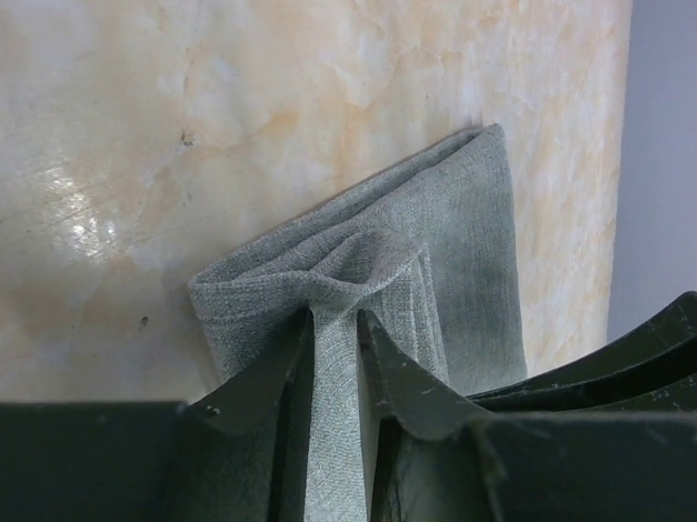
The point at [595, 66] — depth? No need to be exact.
36 centimetres.

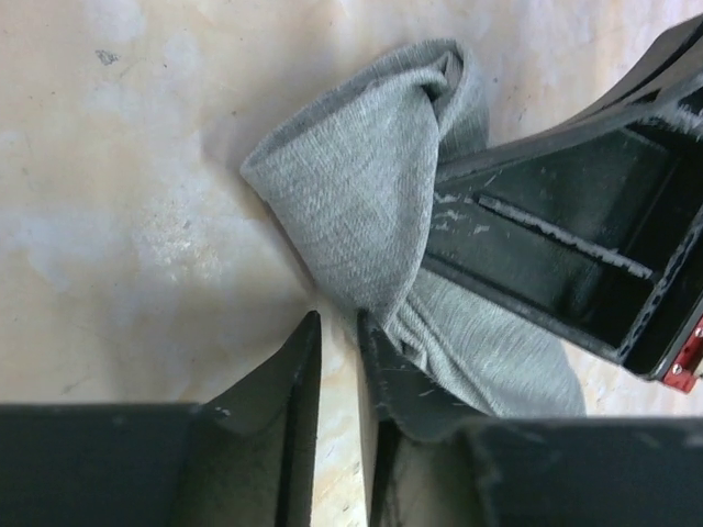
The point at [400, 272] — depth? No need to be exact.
14 centimetres.

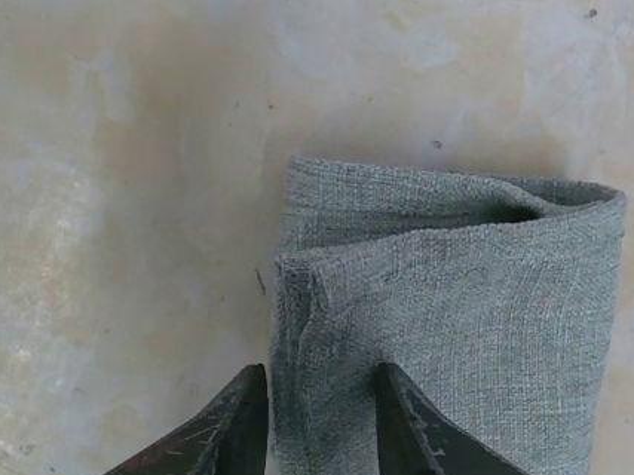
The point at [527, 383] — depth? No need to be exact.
16 centimetres.

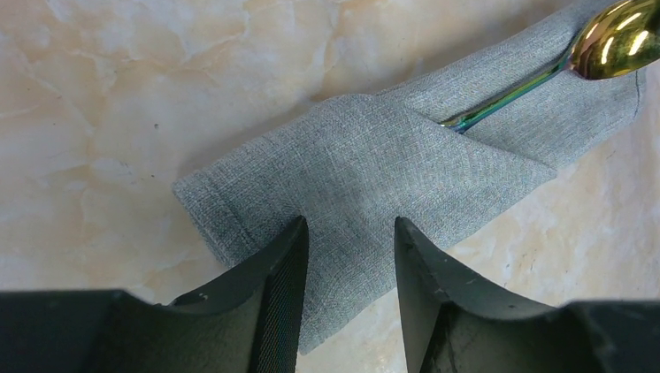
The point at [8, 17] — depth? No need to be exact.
11 centimetres.

